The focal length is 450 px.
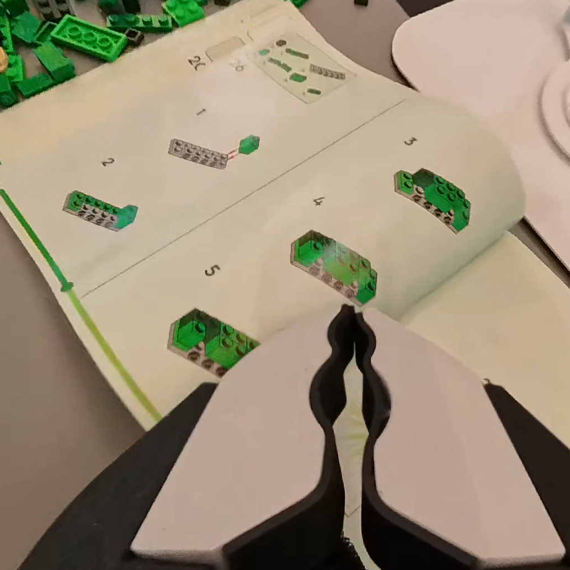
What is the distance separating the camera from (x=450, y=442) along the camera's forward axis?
0.074 m

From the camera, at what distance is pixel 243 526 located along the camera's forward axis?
64 millimetres

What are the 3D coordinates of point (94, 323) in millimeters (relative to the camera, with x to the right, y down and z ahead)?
(-67, 17, 177)

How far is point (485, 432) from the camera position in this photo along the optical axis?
7.6 centimetres

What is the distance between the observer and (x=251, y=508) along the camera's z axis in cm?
6.7

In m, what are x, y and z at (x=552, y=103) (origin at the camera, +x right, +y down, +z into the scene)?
(0.145, -0.096, 0.236)

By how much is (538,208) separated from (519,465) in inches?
7.17

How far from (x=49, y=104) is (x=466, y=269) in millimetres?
213

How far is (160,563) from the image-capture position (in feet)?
0.199

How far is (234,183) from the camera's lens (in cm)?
21.2

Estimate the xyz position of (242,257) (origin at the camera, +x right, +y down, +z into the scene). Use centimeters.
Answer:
(-1.4, -0.9, 18.1)

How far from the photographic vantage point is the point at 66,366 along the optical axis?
19.2cm

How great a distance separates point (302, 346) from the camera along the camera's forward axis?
0.106 meters

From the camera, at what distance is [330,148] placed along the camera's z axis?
0.211m
